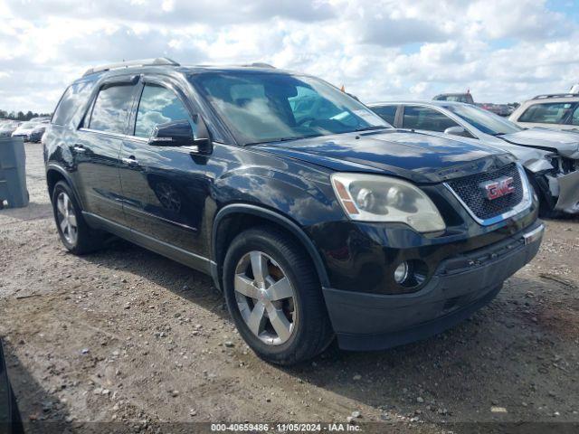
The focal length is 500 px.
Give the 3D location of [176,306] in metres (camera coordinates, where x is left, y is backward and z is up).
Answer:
(0.95, -4.19, -0.75)

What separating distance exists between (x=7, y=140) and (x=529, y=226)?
8.92 meters

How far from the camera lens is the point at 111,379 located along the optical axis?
3135 mm

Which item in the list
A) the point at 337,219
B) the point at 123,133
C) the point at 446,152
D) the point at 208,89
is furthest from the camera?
the point at 123,133

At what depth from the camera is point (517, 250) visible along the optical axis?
9.84 feet

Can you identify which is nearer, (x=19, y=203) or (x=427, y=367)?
(x=427, y=367)

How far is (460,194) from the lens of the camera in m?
2.80

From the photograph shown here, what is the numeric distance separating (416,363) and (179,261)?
1.96 metres

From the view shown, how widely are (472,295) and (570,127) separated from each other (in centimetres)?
752

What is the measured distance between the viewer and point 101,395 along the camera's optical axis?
2963 millimetres

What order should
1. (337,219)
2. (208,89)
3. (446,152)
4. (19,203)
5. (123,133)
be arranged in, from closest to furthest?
(337,219) → (446,152) → (208,89) → (123,133) → (19,203)

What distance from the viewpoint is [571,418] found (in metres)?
2.63

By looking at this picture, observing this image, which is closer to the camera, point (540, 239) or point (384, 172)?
point (384, 172)

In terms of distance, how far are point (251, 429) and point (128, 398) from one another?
81 centimetres

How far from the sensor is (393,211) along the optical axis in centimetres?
264

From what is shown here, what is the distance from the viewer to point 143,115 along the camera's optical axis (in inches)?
166

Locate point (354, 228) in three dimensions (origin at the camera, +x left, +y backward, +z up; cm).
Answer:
(-34, -260, -6)

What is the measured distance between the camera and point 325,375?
10.2 feet

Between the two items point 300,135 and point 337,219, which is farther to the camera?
point 300,135

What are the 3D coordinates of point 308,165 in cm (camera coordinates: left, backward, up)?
(-11, -288, 30)

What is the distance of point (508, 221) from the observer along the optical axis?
3004mm

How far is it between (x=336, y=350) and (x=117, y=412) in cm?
144

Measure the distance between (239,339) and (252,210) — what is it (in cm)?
110
